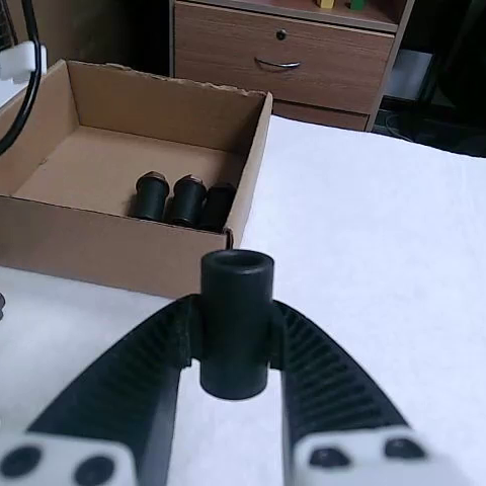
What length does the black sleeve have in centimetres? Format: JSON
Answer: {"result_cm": 4.3}
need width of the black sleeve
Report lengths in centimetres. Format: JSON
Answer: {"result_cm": 2.0}
